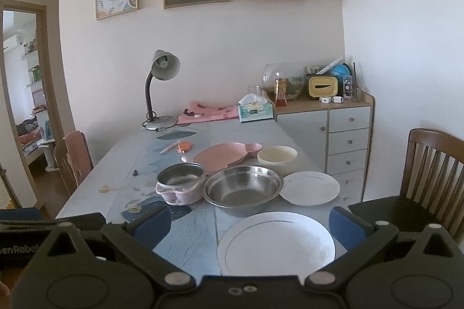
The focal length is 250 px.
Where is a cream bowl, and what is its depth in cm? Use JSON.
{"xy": [277, 155], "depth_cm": 73.7}
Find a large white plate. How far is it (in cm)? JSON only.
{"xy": [275, 244], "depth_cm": 45.5}
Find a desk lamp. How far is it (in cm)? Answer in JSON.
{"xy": [166, 66], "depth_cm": 108.7}
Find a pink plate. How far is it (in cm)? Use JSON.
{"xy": [223, 155], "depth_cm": 84.1}
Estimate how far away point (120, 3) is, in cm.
112.4
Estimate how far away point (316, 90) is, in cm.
138.1
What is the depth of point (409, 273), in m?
0.050
